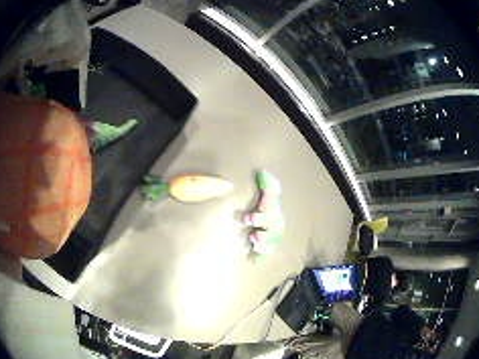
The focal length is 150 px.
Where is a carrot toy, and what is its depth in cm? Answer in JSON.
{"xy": [197, 189], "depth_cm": 34.6}
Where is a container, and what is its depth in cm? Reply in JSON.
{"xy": [126, 106], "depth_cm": 29.4}
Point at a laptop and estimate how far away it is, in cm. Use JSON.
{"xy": [329, 282], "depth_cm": 61.9}
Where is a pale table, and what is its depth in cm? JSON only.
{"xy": [228, 268], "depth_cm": 44.2}
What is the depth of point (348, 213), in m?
0.974
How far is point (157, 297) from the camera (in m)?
0.324
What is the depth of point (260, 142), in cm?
53.3
